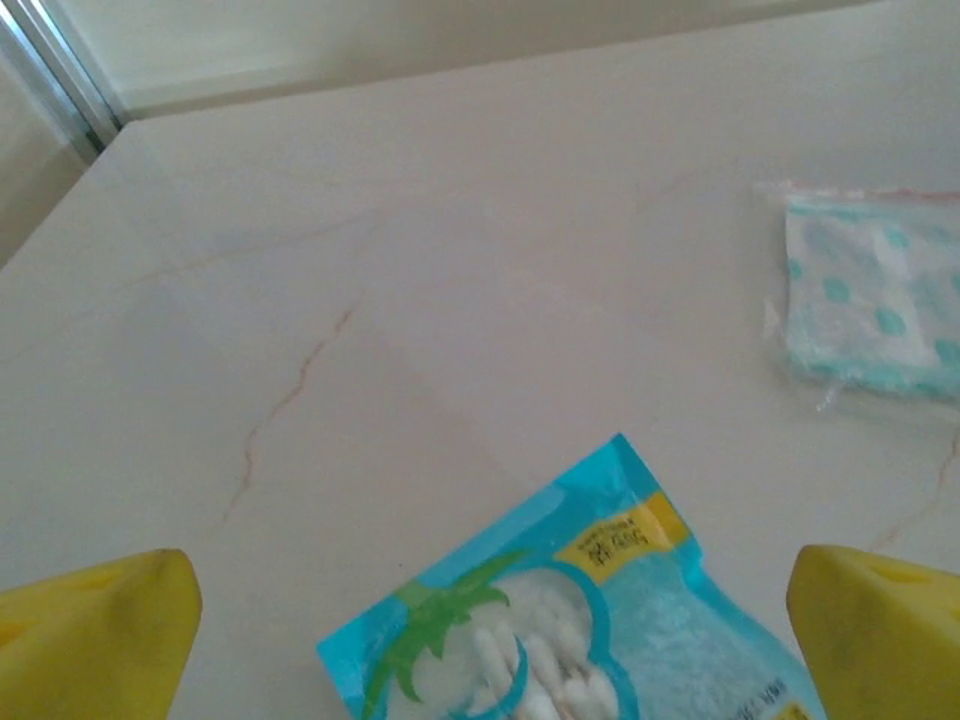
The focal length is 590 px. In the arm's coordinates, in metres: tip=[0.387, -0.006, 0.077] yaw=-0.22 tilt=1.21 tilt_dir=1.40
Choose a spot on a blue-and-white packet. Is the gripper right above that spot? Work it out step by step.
Blue-and-white packet: pixel (570, 630)
Going straight down, the gripper lands at: (523, 674)
Offset right in the picture ≈ 0.011 m
Offset up in the picture ≈ 0.009 m
Picture right, in the arm's axes = (cos(yaw), sin(yaw)) = (cos(-0.22), sin(-0.22)) = (0.976, -0.218)
Picture up, in the arm's axes = (-sin(yaw), cos(yaw)) = (0.218, 0.976)
Move = offset right * picture right + offset up * picture up = 0.011 * (0.976, -0.218) + 0.009 * (0.218, 0.976) = (0.013, 0.006) m
Target = tip + move = (0.387, -0.006) + (0.013, 0.006) = (0.400, 0.000) m
Length of the move = sqrt(0.013^2 + 0.006^2) = 0.014 m
Lined up (within 0.02 m)? 0.014 < 0.02, so yes
